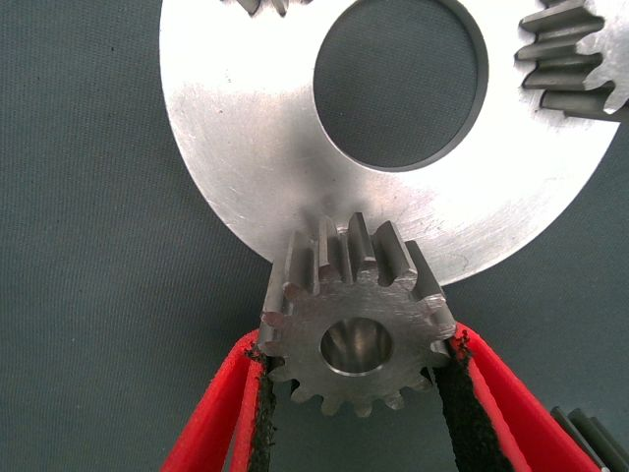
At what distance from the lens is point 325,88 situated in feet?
0.369

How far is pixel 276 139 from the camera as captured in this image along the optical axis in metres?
0.112

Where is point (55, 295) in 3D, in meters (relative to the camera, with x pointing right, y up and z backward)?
(-0.097, -0.024, -0.137)

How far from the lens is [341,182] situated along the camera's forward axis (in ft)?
0.383

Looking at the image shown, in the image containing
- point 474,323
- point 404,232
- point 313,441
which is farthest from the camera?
point 313,441

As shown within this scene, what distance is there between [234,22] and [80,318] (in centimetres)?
11.9

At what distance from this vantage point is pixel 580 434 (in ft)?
0.506

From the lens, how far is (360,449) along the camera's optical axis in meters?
0.169

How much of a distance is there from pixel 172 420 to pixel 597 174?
18.8cm

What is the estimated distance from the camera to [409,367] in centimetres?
8.1

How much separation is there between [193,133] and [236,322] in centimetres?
7.1

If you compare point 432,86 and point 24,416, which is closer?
point 432,86

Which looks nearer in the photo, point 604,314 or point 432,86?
point 432,86

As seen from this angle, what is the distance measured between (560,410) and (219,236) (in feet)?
0.530

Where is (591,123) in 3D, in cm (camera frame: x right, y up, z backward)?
(8.0, 3.2, -11.0)

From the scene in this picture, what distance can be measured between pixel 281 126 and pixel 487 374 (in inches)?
3.24

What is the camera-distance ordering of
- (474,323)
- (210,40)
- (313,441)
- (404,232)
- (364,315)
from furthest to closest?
(313,441) > (474,323) > (404,232) > (210,40) > (364,315)

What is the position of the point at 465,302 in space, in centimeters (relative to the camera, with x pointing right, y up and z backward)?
(5.5, -2.7, -14.2)

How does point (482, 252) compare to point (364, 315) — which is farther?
point (482, 252)

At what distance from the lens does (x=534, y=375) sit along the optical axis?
0.156m

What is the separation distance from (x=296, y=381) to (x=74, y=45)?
0.112 metres

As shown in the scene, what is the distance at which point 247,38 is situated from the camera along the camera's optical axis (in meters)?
0.102

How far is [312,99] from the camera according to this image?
0.355 feet
